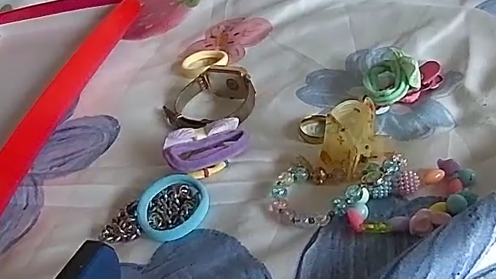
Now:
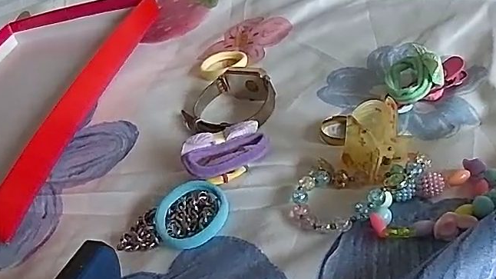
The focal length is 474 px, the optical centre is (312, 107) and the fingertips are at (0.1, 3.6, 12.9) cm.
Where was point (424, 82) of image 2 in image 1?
[401, 85]
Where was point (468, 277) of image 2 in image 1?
[442, 270]
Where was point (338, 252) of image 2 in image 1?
[316, 245]
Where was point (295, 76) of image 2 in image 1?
[275, 76]
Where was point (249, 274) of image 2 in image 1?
[229, 265]
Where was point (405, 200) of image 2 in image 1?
[381, 197]
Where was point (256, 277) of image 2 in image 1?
[236, 268]
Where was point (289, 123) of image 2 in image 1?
[268, 121]
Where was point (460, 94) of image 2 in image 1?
[436, 98]
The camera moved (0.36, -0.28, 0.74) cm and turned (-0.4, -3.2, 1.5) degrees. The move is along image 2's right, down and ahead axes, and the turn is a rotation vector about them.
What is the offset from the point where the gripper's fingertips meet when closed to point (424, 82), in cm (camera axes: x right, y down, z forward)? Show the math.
Same point in image 1: (401, 85)
Lens distortion: small
With the camera's turn undone = (401, 85) rotated by (0.4, 3.2, -1.5) degrees = (428, 79)
Shift in x = 428 - 424 = 4 px, too small to triangulate
Depth ≈ 28.0 cm
Right of the camera ≈ 6.8 cm
Down from the camera ≈ -1.5 cm
From the fingertips = (right, down, depth) - fingertips = (6.8, -1.5, 28.0) - (0.1, 3.6, 12.9) = (6.7, -5.1, 15.1) cm
If I closed now, would that point be between the fingertips? no
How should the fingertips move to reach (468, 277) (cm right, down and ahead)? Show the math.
Same point in image 1: (442, 270)
Lens distortion: too large to triangulate
Depth ≈ 15.7 cm
Right of the camera ≈ 5.7 cm
Down from the camera ≈ 6.1 cm
From the fingertips = (right, down, depth) - fingertips = (5.7, 6.1, 15.7) - (0.1, 3.6, 12.9) = (5.6, 2.5, 2.8) cm
If I closed now, would that point be between the fingertips? no
